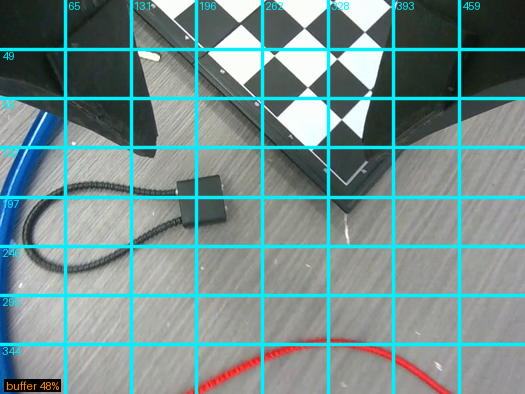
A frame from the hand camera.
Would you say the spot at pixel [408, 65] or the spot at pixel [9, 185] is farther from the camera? spot at pixel [9, 185]
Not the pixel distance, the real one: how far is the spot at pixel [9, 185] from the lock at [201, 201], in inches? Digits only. 5
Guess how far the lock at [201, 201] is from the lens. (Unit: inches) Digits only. 10
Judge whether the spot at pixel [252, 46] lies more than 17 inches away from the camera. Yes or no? No
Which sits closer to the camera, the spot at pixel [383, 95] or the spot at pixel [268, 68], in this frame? spot at pixel [383, 95]
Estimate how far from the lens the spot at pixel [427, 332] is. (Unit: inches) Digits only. 11
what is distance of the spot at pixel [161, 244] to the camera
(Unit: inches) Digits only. 10
